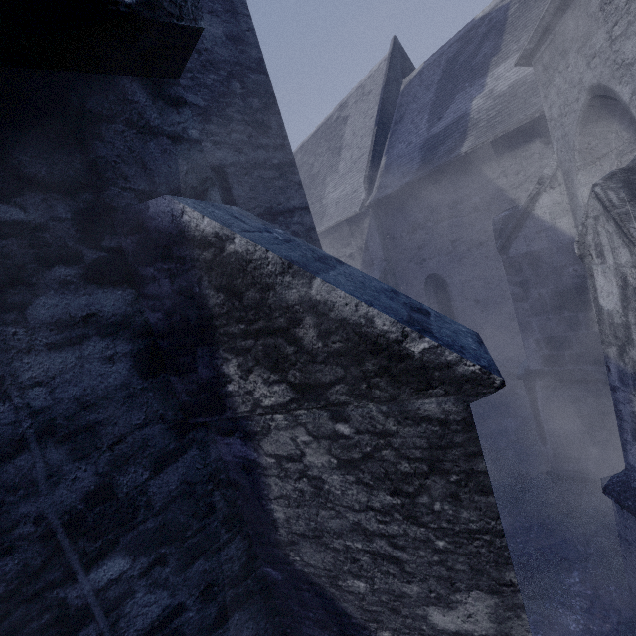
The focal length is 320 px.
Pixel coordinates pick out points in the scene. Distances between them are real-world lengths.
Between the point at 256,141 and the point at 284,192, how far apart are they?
84 centimetres

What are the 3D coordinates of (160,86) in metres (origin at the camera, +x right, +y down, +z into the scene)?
(-0.99, -1.45, 2.00)

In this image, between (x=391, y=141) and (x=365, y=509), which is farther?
(x=391, y=141)

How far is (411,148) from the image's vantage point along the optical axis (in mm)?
10734

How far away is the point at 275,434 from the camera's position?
183 centimetres

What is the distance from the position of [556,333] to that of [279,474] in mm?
5875

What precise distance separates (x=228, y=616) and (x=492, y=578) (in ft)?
5.36

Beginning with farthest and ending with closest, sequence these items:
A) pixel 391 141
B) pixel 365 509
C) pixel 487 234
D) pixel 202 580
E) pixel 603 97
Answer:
pixel 391 141, pixel 487 234, pixel 603 97, pixel 202 580, pixel 365 509

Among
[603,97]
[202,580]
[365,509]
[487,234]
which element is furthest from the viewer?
[487,234]

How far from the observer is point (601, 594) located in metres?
4.44

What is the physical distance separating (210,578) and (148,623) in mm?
355

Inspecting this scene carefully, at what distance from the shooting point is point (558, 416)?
19.6ft

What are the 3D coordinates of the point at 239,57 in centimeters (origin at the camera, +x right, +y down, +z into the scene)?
(-120, -401, 488)

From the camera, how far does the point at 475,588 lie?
159 cm

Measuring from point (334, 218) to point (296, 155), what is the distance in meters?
9.30

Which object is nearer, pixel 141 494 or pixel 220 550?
pixel 141 494

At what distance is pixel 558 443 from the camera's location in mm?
6117

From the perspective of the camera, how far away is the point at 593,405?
557 centimetres

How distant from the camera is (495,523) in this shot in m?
1.46

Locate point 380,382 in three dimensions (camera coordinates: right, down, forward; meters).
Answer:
(0.29, 0.30, 1.47)

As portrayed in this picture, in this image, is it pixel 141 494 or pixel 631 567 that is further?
pixel 631 567

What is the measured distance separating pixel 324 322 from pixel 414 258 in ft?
34.7

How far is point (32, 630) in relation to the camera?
153 centimetres
